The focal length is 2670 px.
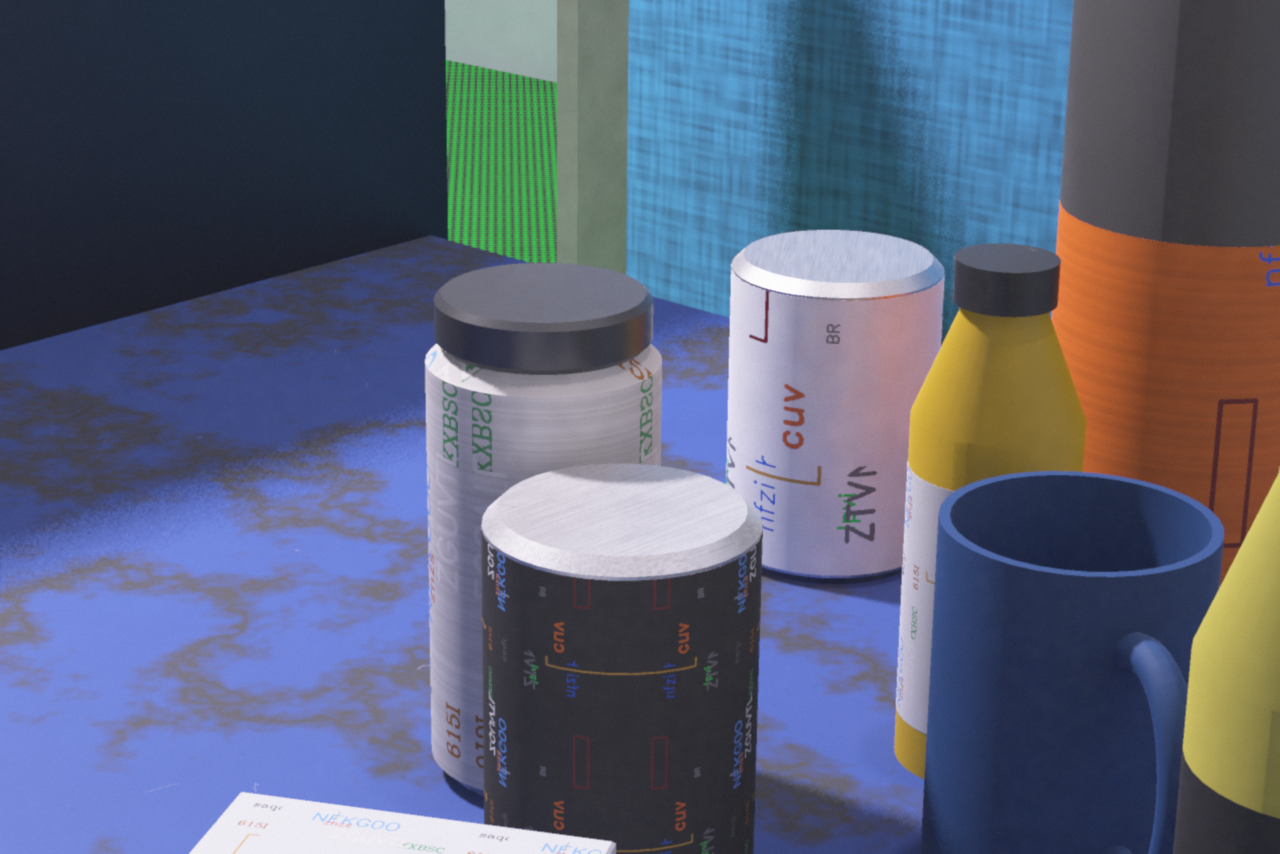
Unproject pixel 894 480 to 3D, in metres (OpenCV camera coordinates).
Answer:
(0.088, 0.019, 0.922)

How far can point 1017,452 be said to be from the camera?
29.60 inches

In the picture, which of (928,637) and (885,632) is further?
(885,632)

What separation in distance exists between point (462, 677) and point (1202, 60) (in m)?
0.28

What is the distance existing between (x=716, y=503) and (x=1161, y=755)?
0.13 meters

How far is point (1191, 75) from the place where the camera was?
764 mm

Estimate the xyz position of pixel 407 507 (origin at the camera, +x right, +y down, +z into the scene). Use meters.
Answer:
(-0.087, 0.030, 0.997)

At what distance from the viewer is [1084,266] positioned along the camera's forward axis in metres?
0.81

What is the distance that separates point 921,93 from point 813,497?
0.46 meters

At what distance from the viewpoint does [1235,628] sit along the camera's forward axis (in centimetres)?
53.6

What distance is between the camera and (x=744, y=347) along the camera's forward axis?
36.21 inches

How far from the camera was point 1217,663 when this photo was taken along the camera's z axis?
0.54 m

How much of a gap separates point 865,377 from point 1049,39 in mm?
420

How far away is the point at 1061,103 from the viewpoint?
4.181ft

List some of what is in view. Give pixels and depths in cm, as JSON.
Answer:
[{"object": "can", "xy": [622, 659], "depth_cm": 67.5}]

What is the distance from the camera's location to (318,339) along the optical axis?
1.19 m

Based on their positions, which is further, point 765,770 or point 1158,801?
point 765,770

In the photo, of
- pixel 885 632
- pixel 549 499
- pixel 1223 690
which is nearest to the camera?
pixel 1223 690
